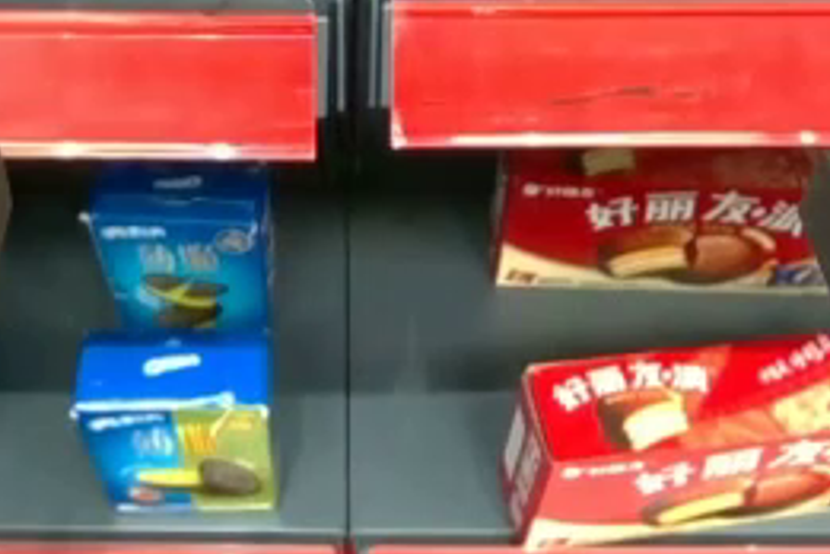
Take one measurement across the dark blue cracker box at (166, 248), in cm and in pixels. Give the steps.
Real size ≈ 9.9 cm
Opposite edges: (96, 248), (268, 248)
Size in pixels = 268 - 96 = 172 px
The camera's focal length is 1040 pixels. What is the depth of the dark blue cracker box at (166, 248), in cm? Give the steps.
Distance = focal length × real size / size in pixels = 1040 × 9.9 / 172 = 59.9 cm
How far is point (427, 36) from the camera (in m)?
0.276
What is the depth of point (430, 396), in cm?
66.4
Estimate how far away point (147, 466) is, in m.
0.567
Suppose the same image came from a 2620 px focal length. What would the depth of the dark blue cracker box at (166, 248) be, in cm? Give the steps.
Distance = focal length × real size / size in pixels = 2620 × 9.9 / 172 = 150.8 cm
